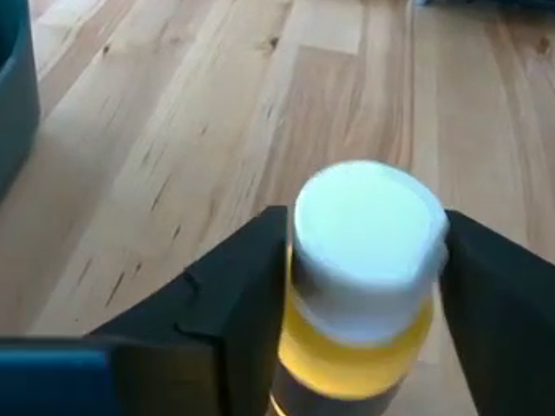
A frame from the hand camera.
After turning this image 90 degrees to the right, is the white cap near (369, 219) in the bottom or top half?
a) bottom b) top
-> a
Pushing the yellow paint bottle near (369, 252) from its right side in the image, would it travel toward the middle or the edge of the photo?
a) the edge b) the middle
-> b
